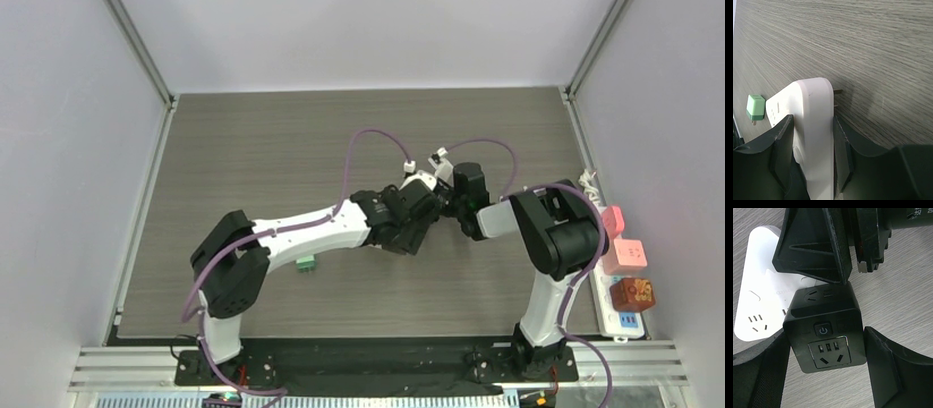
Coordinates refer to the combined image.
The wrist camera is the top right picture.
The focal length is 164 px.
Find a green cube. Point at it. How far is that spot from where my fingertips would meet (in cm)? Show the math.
Where the fingertips would meet: pixel (814, 119), depth ≈ 14.9 cm
Green cube: pixel (755, 107), depth ≈ 31.7 cm
Ahead = object depth − fingertip depth = 31.7 − 14.9 = 16.8 cm
Right of the fingertips ≈ -11.8 cm
Down from the fingertips ≈ -0.2 cm
Distance = √(ahead² + right² + down²) = √(16.8² + (-11.8)² + (-0.2)²) = 20.5 cm
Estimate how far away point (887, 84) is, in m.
0.124
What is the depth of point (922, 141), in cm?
10.5
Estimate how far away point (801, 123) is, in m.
0.133
